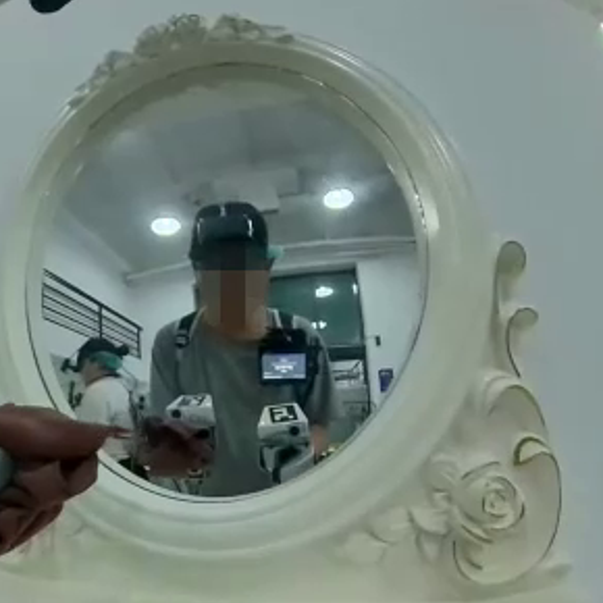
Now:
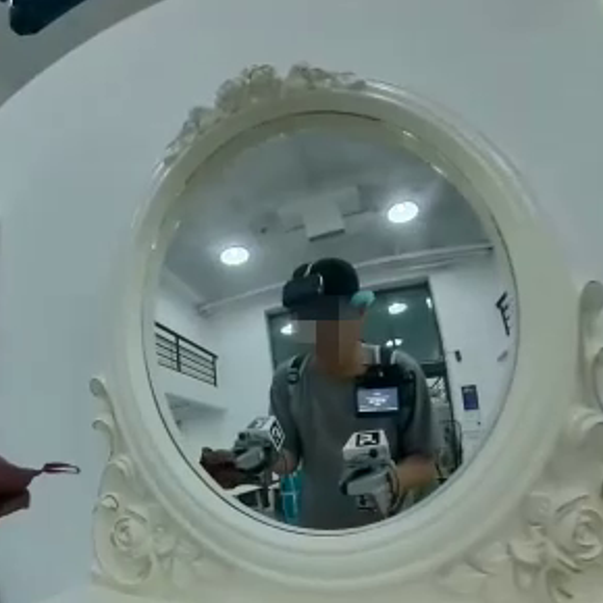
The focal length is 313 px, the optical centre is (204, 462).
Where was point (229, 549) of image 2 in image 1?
[107, 520]
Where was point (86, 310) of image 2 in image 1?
out of view
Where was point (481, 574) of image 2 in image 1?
[380, 544]
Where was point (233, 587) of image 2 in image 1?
[114, 560]
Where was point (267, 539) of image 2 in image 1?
[147, 507]
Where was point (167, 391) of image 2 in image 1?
[55, 352]
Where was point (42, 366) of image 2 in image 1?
out of view
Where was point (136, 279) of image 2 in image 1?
[25, 226]
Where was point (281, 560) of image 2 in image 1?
[161, 530]
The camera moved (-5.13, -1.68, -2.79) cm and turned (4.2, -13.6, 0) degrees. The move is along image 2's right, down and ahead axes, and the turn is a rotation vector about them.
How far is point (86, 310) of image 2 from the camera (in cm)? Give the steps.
Same point in image 1: out of view, so can't triangulate
Depth by eye ~ 52.4 cm
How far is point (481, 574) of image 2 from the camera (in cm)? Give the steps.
Same point in image 1: (380, 544)
Lens distortion: too large to triangulate
Depth by eye ~ 22.5 cm
